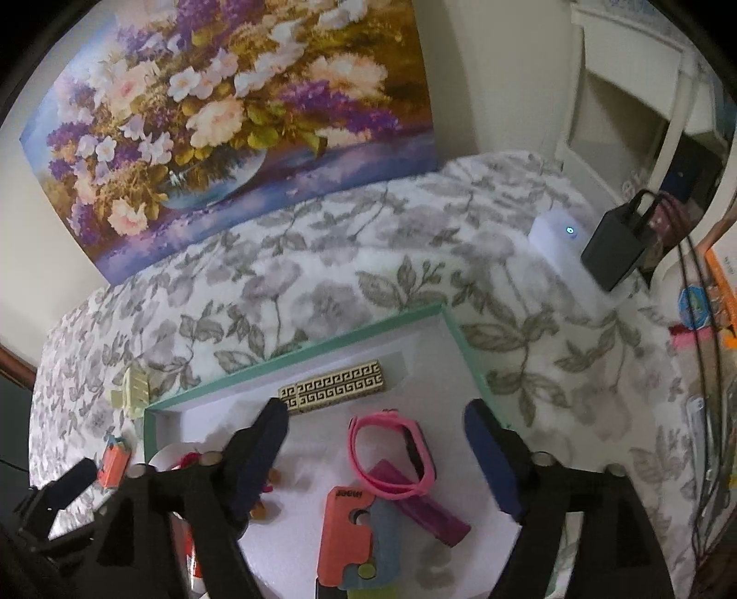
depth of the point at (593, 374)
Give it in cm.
17.9 centimetres
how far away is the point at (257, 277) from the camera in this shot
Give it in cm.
28.0 centimetres
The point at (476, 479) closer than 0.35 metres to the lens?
Yes
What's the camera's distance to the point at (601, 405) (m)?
0.166 metres
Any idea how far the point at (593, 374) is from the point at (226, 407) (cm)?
31.2 centimetres
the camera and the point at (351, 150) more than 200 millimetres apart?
Yes
